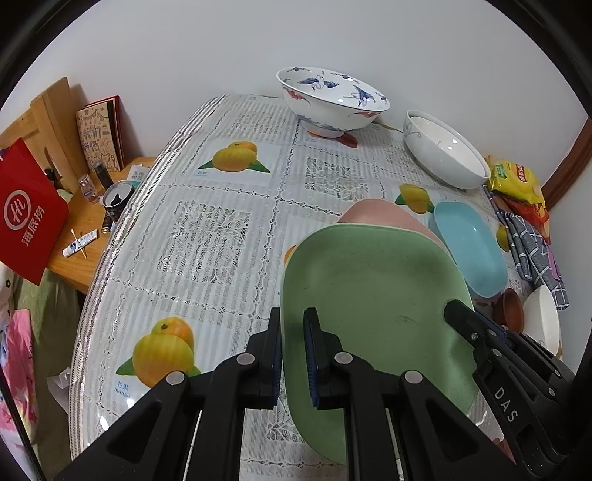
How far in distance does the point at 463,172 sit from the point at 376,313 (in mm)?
299

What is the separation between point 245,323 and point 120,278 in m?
0.131

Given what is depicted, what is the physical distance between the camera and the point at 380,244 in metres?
0.151

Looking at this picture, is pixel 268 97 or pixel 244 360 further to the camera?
pixel 268 97

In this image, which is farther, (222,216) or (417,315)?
(222,216)

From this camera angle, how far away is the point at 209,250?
201 millimetres

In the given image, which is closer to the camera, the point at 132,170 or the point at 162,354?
the point at 162,354

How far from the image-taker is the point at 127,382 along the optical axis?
0.429 ft

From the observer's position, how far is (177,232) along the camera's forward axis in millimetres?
204

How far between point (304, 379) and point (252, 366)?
47 mm

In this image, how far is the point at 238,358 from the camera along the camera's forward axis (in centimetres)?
7.6

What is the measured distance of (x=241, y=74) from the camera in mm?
337

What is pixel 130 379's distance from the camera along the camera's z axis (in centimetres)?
13.3

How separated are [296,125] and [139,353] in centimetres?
37.4

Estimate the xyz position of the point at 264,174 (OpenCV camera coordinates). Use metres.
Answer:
(-0.034, -0.099, 0.257)

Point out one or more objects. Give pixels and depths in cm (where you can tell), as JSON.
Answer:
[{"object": "pale green square plastic plate", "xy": [370, 296], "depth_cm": 14.5}, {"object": "lace-patterned tablecloth", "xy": [207, 237]}]

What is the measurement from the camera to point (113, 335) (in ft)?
0.480

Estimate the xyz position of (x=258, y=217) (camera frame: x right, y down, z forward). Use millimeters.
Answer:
(-34, -41, 226)
